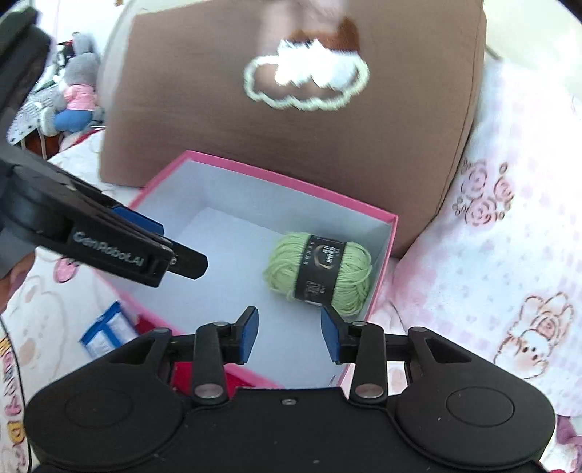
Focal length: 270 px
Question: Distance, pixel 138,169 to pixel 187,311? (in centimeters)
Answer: 26.9

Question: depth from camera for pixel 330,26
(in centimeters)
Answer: 21.4

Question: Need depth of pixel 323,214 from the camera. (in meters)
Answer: 0.310

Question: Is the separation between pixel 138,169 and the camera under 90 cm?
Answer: Yes

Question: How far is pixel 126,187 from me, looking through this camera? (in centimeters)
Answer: 44.8

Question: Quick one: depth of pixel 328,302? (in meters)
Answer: 0.284

